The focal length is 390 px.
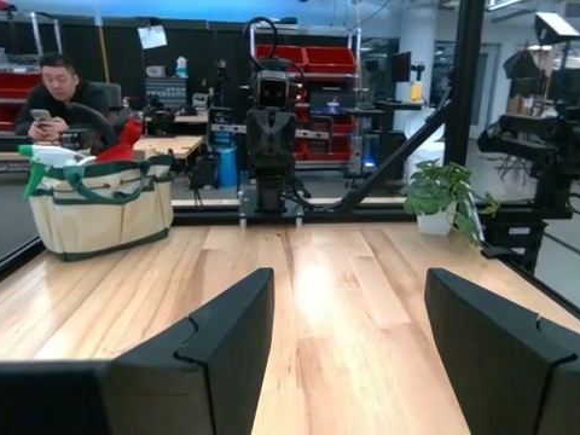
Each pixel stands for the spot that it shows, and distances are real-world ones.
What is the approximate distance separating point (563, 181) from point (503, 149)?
0.211 meters

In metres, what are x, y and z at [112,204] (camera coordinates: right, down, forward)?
(-0.261, -0.019, 0.596)

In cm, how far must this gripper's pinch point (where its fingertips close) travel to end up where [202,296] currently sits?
42.5

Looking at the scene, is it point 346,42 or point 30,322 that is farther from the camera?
point 346,42

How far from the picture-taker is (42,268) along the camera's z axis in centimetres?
58.5

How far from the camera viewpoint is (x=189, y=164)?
2308 mm

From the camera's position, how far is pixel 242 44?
15.305 feet

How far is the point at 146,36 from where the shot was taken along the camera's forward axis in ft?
15.237

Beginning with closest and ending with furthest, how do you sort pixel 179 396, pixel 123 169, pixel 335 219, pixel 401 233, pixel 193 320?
pixel 179 396
pixel 193 320
pixel 123 169
pixel 401 233
pixel 335 219

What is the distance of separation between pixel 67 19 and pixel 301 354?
5.338m

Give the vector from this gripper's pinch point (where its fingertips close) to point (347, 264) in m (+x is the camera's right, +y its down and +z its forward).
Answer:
(0.071, 0.051, 0.486)

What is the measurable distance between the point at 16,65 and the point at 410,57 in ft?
13.648

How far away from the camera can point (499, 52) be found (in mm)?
5482

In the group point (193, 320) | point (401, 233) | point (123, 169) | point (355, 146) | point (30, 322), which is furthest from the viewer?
point (355, 146)

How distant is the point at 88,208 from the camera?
57.7 centimetres

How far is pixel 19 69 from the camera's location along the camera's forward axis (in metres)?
4.369

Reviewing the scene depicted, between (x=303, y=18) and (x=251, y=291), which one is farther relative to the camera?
(x=303, y=18)

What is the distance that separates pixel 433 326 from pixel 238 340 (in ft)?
0.171

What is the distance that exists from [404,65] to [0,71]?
4233mm

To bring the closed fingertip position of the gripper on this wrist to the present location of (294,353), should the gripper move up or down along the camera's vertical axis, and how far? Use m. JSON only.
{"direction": "down", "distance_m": 0.117}

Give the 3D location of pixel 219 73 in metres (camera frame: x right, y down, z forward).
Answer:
(-0.816, -1.685, 4.636)

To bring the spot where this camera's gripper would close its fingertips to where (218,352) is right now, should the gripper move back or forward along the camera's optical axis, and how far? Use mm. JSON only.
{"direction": "back", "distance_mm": 43}

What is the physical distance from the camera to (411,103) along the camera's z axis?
384.3cm

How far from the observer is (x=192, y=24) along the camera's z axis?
15.266ft

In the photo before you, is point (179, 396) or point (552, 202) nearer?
point (179, 396)

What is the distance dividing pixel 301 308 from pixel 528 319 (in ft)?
1.363

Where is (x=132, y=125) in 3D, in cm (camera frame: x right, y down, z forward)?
(-27.5, -16.2, 70.4)
